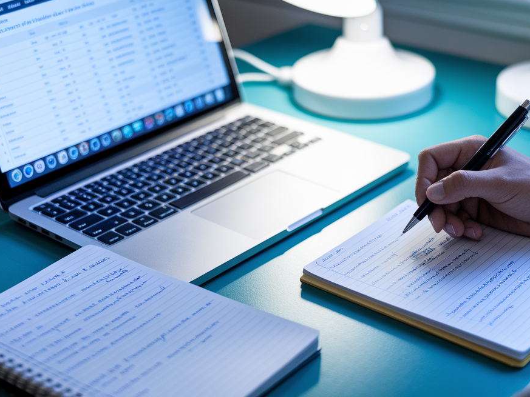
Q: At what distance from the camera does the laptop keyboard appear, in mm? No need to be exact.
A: That's 828 mm.
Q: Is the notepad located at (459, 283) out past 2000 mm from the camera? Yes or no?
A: No
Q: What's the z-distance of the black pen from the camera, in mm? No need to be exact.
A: It's about 753 mm away.
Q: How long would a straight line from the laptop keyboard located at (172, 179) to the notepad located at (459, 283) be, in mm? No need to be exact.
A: My estimate is 248 mm.
